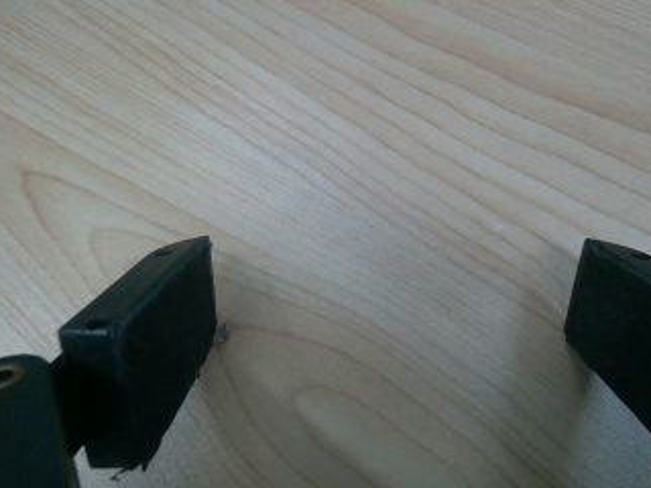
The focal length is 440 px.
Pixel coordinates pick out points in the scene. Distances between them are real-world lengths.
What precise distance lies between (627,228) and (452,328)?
0.055m

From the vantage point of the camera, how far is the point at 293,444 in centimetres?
9.2

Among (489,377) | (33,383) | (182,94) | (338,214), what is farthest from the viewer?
(182,94)

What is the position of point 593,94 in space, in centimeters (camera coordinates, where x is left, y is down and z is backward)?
(-8.3, -4.6, -13.2)

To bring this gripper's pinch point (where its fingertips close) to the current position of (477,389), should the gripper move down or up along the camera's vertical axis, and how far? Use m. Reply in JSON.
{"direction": "down", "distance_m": 0.025}

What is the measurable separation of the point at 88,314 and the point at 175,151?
2.95 inches

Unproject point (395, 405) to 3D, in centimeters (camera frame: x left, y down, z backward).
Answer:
(-1.5, 3.5, -9.4)

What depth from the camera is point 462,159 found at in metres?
0.122

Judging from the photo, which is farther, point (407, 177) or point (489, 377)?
point (407, 177)

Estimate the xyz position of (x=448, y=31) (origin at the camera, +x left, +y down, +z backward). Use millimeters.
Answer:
(-42, -72, -147)

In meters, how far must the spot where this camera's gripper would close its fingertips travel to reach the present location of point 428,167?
0.033

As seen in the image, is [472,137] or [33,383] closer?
[33,383]

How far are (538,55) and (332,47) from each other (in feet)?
0.221

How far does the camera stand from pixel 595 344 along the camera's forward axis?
7.9 centimetres

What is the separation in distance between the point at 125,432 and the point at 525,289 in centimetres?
8.8

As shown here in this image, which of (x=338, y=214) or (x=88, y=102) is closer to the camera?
(x=338, y=214)

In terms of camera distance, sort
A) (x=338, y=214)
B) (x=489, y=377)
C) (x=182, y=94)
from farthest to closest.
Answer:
(x=182, y=94), (x=338, y=214), (x=489, y=377)

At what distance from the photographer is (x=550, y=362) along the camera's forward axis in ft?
0.314

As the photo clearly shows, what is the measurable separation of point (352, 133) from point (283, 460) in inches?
3.43

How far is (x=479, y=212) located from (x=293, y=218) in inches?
1.91

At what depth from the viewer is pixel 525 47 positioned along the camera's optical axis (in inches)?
5.61

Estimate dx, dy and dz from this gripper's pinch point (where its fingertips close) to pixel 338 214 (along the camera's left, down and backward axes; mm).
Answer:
(11, -14, -4)

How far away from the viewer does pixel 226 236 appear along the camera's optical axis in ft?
0.377

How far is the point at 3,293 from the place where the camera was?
0.364 feet

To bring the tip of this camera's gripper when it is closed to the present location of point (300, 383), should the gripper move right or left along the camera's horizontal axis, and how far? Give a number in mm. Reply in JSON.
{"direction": "left", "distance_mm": 20}

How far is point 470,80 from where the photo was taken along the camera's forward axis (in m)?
0.136

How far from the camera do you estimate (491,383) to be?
0.094 metres
